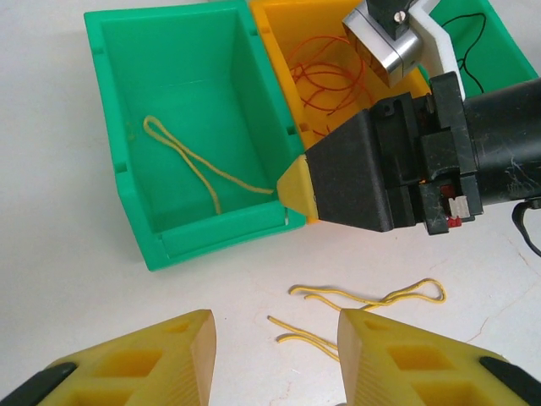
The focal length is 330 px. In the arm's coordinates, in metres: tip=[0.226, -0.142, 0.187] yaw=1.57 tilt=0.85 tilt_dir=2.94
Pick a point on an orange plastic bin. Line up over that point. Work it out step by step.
Orange plastic bin: at (283, 34)
Spot straight below the gripper: (228, 333)
Error right in the image: about 0.035 m
Error up in the image: about 0.245 m
Image right, in the arm's axes = (cos(yaw), sin(yaw)) = (cos(1.57), sin(1.57)) = (0.001, 1.000)
Image up, in the arm's axes = (-sin(yaw), cos(yaw)) = (-1.000, 0.001)
Move = error right * image right + error up * image up = 0.035 * (0.001, 1.000) + 0.245 * (-1.000, 0.001) = (-0.245, 0.035) m
Target = tip + move = (0.226, -0.142) + (-0.245, 0.035) = (-0.019, -0.107) m
Length of the move = sqrt((-0.245)^2 + 0.035^2) = 0.247 m
Already lined up (within 0.02 m)? 0.247 >= 0.02, so no
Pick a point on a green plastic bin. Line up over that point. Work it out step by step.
Green plastic bin: at (118, 168)
Spot straight below the gripper: (228, 333)
Error right in the image: about -0.075 m
Error up in the image: about 0.091 m
Image right, in the arm's axes = (cos(yaw), sin(yaw)) = (cos(1.57), sin(1.57)) = (0.001, 1.000)
Image up, in the arm's axes = (-sin(yaw), cos(yaw)) = (-1.000, 0.001)
Move = error right * image right + error up * image up = -0.075 * (0.001, 1.000) + 0.091 * (-1.000, 0.001) = (-0.091, -0.075) m
Target = tip + move = (0.226, -0.142) + (-0.091, -0.075) = (0.135, -0.217) m
Length of the move = sqrt((-0.091)^2 + (-0.075)^2) = 0.118 m
Already lined up (within 0.02 m)? 0.118 >= 0.02, so no
